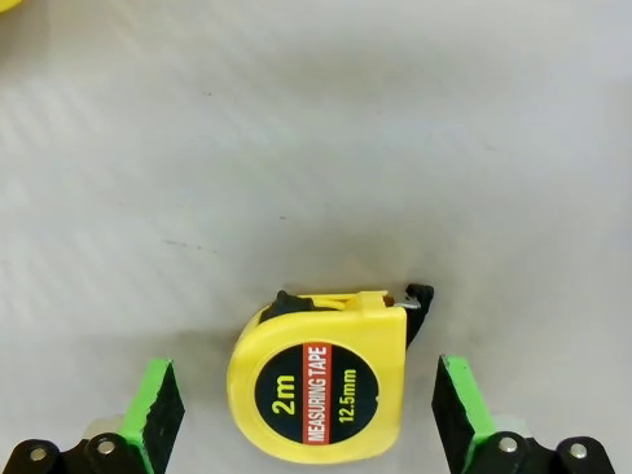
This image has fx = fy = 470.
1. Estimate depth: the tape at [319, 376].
around 142 mm
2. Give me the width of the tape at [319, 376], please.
around 56 mm
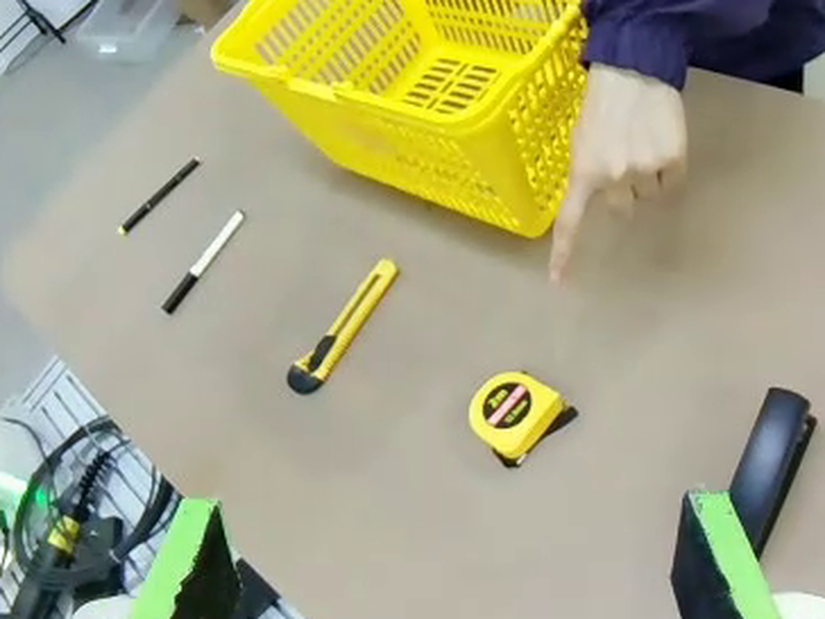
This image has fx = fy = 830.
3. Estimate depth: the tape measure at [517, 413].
around 598 mm
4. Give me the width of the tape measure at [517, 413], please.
around 63 mm
